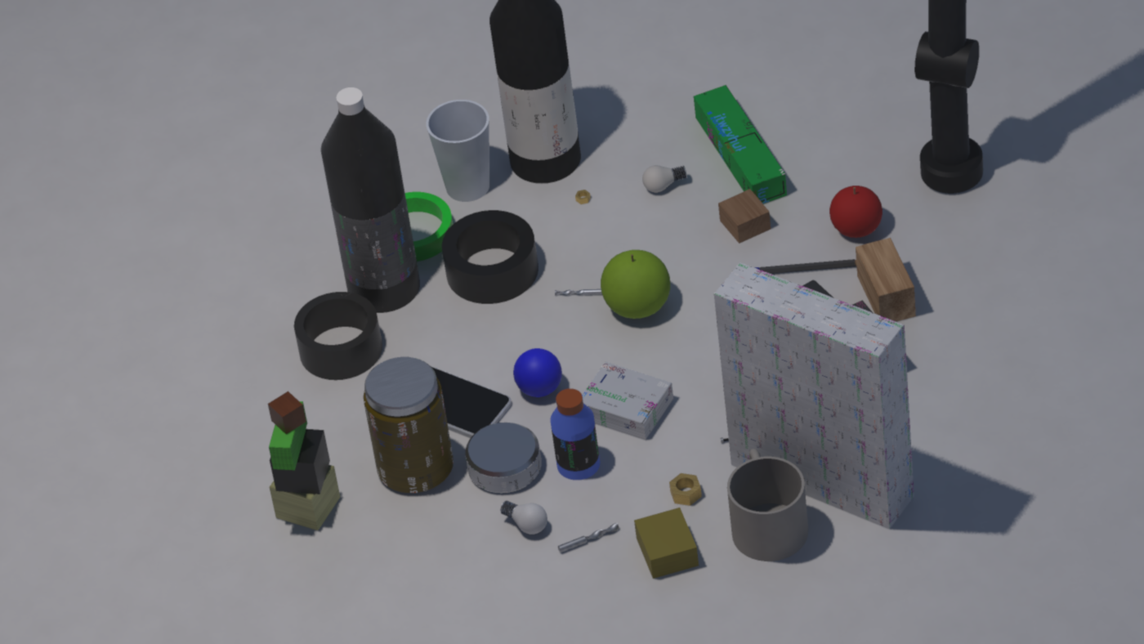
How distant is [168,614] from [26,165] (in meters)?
0.79

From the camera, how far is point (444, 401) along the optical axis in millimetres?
4887

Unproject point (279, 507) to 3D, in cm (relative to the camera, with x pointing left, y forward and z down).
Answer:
(33.2, 477.5, 21.0)

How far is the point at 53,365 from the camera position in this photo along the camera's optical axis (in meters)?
5.00

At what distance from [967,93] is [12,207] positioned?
3.900 feet

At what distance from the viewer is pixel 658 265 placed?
4928 mm

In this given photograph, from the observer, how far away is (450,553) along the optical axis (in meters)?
4.73

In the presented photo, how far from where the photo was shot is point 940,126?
500.2 cm

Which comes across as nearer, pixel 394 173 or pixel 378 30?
pixel 394 173

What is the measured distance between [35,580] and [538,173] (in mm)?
825

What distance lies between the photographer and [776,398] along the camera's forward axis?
4.65 meters

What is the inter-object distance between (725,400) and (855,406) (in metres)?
0.19

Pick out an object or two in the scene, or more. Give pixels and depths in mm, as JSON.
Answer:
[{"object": "ball", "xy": [537, 372], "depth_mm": 4849}, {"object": "box", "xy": [627, 400], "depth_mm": 4833}]

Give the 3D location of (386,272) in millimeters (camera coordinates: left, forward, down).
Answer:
(219, 4965, -58)

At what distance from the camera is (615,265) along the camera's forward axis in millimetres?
4927

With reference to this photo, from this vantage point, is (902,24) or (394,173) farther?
(902,24)

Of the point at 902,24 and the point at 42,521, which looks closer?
the point at 42,521

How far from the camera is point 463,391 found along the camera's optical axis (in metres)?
4.89
